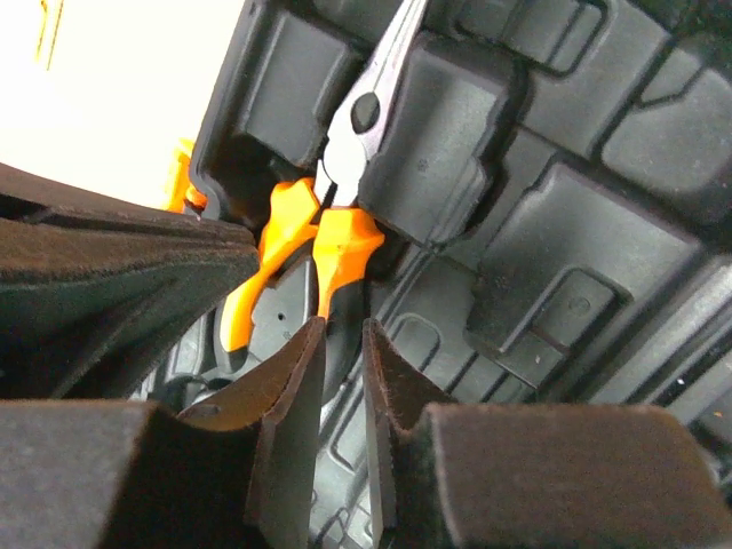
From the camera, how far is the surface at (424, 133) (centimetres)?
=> 12.0 cm.
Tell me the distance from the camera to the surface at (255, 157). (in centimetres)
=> The depth is 16.0 cm.
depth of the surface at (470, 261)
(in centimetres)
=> The camera is 14.3 cm from the surface at (470, 261).
